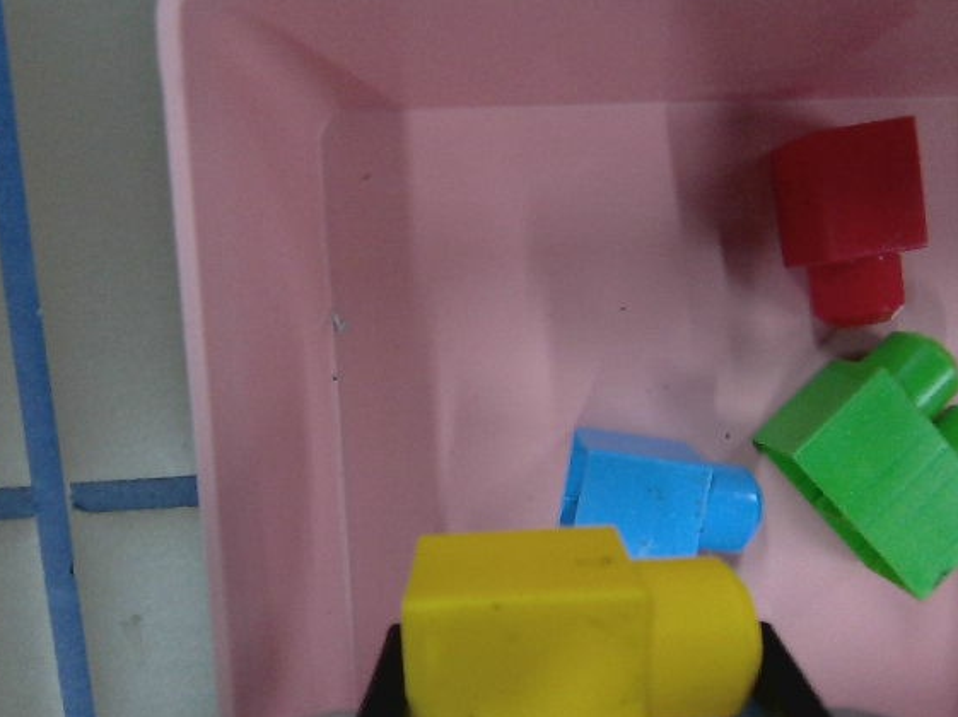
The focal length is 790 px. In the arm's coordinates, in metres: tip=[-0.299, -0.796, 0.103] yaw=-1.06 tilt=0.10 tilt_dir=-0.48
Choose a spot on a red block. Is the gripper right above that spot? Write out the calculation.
Red block: pixel (847, 181)
Where the gripper would land: (588, 655)
Gap right in the image ≈ 0.091 m
Gap up in the image ≈ 0.107 m
Image right, in the arm's axes = (cos(yaw), sin(yaw)) = (cos(-1.06), sin(-1.06)) = (0.489, -0.872)
Image up, in the arm's axes = (-sin(yaw), cos(yaw)) = (0.872, 0.489)
Move = gap right * image right + gap up * image up = 0.091 * (0.489, -0.872) + 0.107 * (0.872, 0.489) = (0.138, -0.027) m
New position = tip + move = (-0.299, -0.796) + (0.138, -0.027) = (-0.161, -0.823) m
Length of the move = sqrt(0.138^2 + (-0.027)^2) = 0.141 m
Lined up (within 0.02 m)? 0.141 >= 0.02, so no
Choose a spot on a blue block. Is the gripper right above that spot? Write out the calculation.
Blue block: pixel (677, 504)
Where the gripper would land: (588, 655)
Gap right in the image ≈ 0.039 m
Gap up in the image ≈ 0.014 m
Image right, in the arm's axes = (cos(yaw), sin(yaw)) = (cos(-1.06), sin(-1.06)) = (0.489, -0.872)
Image up, in the arm's axes = (-sin(yaw), cos(yaw)) = (0.872, 0.489)
Move = gap right * image right + gap up * image up = 0.039 * (0.489, -0.872) + 0.014 * (0.872, 0.489) = (0.031, -0.027) m
New position = tip + move = (-0.299, -0.796) + (0.031, -0.027) = (-0.268, -0.823) m
Length of the move = sqrt(0.031^2 + (-0.027)^2) = 0.041 m
Lined up (within 0.02 m)? 0.041 >= 0.02, so no
